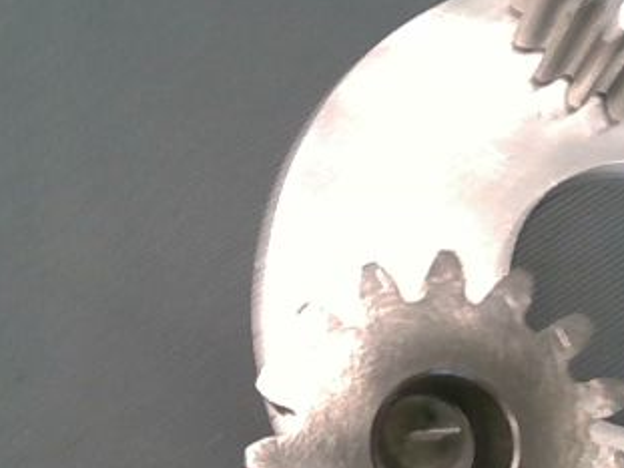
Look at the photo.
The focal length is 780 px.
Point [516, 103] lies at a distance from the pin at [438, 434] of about 0.079 m.
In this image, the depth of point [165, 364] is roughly 0.134 m.
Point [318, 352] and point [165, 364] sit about 0.060 m from each other.
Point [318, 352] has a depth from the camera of 0.080 m.
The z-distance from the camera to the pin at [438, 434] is 0.086 m.
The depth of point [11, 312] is 0.137 m.
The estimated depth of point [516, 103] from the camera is 0.145 m.
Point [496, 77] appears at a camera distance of 0.147 m.
